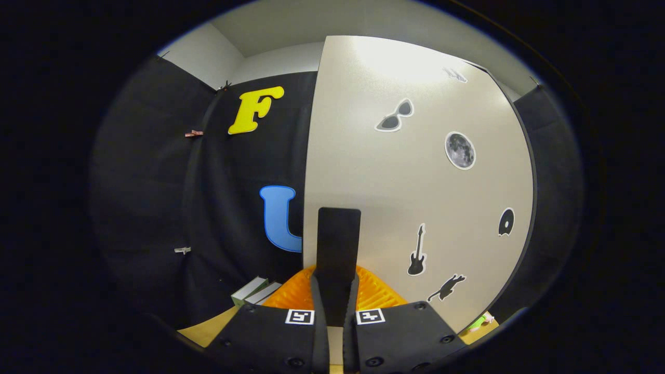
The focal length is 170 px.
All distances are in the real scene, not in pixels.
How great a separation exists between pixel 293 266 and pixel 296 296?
25.34 inches

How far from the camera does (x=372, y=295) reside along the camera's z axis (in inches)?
3.30

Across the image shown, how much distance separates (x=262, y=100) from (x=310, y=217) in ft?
2.835

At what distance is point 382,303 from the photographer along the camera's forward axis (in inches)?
2.89

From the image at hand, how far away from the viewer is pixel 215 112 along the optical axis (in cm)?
71.1

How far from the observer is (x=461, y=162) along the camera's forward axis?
13.5 centimetres

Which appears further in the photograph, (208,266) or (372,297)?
(208,266)

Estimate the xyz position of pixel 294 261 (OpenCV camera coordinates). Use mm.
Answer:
(-167, 339, 635)

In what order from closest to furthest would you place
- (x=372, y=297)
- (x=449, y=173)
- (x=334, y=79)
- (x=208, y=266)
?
(x=372, y=297) < (x=449, y=173) < (x=334, y=79) < (x=208, y=266)

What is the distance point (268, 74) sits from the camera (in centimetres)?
75.8

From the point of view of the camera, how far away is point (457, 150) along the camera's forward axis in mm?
136

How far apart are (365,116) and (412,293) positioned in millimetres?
225

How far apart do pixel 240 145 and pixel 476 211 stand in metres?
0.855

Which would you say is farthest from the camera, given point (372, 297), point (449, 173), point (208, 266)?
point (208, 266)

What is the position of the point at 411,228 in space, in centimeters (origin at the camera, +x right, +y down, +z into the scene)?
(7.3, 4.0, 14.1)

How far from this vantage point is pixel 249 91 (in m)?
0.712

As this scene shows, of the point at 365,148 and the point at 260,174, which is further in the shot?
the point at 260,174

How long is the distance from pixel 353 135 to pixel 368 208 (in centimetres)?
8.0

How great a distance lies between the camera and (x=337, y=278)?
0.373ft

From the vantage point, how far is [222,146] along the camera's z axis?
0.682 metres

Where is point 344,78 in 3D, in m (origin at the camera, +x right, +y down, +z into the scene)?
(0.013, -0.155, 0.157)

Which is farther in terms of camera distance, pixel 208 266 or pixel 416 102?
pixel 208 266

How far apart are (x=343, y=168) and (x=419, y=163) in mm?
74
